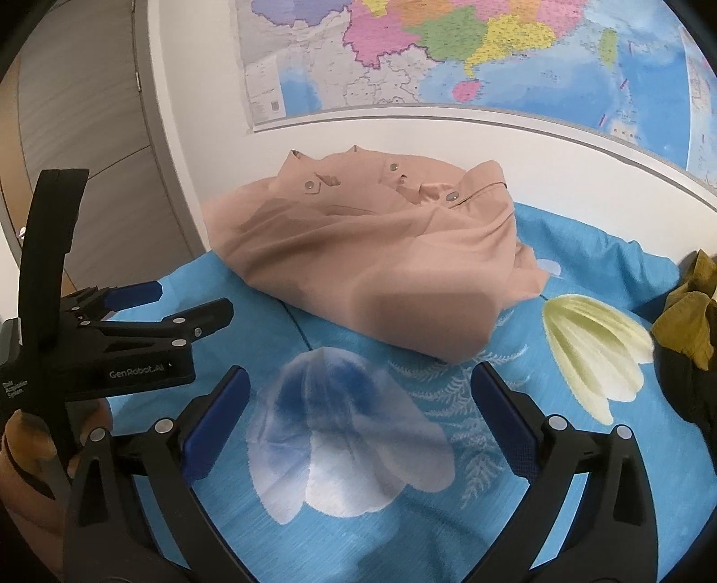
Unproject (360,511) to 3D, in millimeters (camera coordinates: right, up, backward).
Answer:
(1, -116, -112)

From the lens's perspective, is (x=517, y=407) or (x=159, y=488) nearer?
(x=159, y=488)

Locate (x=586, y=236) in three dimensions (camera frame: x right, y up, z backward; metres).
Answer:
(0.238, 0.059, -0.210)

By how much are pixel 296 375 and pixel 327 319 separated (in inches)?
2.04

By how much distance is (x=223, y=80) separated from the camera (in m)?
0.51

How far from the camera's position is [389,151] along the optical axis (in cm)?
36.6

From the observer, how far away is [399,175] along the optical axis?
35.6 centimetres

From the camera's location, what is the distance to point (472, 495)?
0.359 feet

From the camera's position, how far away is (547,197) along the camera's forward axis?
24.1cm

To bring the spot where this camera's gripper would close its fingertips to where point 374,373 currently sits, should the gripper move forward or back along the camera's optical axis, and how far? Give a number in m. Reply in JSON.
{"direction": "forward", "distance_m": 0.050}

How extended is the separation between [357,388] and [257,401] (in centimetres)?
7.0

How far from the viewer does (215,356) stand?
199 mm

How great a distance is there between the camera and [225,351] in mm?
203

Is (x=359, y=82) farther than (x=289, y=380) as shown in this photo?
Yes

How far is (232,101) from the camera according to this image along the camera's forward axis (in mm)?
536

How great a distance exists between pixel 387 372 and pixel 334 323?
0.06m

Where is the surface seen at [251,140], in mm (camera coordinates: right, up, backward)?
(-269, 382, -581)

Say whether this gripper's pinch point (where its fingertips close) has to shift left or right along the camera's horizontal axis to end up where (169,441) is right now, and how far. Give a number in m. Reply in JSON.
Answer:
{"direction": "left", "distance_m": 0.054}

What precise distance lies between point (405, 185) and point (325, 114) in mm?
207

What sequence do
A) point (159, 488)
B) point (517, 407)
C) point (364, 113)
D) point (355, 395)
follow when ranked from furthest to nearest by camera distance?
point (364, 113)
point (355, 395)
point (517, 407)
point (159, 488)

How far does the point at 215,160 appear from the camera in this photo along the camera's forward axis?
767mm

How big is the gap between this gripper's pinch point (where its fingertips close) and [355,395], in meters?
0.05

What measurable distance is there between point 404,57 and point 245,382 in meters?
0.39

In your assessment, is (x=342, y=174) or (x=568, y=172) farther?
(x=342, y=174)

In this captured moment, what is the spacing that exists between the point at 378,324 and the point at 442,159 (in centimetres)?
24.8

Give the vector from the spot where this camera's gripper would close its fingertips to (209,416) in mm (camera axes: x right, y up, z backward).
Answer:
(-48, -3, 57)

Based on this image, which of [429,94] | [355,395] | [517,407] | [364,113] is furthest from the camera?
[364,113]
